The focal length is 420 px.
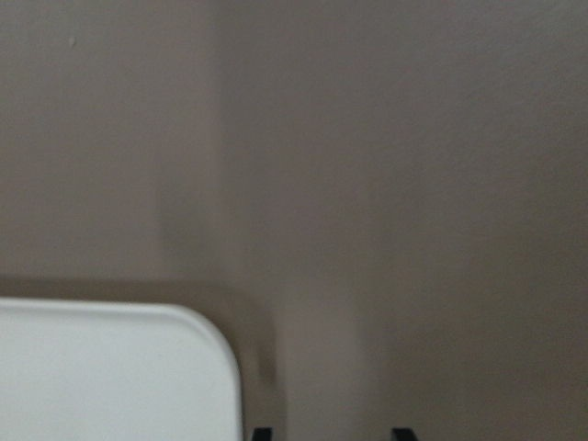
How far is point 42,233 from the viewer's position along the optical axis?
0.220m

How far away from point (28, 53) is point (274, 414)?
0.213 m

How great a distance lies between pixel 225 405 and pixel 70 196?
0.127 metres

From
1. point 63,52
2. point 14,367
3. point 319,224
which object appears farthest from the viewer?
point 14,367

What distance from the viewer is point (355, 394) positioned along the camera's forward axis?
17.5 cm

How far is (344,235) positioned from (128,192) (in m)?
0.106

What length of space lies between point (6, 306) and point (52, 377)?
44mm

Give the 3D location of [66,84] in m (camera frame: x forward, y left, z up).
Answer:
(0.208, 0.112, 0.066)

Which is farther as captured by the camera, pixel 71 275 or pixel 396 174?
pixel 71 275

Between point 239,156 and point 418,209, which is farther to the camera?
point 239,156

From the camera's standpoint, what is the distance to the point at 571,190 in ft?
0.479

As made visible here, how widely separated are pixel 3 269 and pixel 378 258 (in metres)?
0.202

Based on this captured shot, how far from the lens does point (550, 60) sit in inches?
5.70

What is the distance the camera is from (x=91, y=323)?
211 millimetres

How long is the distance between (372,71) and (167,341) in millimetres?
148

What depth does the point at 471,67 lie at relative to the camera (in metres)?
0.153

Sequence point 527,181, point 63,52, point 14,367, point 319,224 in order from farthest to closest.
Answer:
point 14,367 → point 63,52 → point 319,224 → point 527,181

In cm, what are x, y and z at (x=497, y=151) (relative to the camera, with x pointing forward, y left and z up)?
(15.2, -7.2, 2.4)

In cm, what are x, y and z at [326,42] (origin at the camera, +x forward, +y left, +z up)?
(16.8, -1.2, 7.0)

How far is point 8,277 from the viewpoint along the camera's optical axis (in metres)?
0.229

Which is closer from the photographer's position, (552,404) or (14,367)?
(552,404)

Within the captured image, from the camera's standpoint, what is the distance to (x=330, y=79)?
0.169 m

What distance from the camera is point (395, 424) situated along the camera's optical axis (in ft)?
0.559
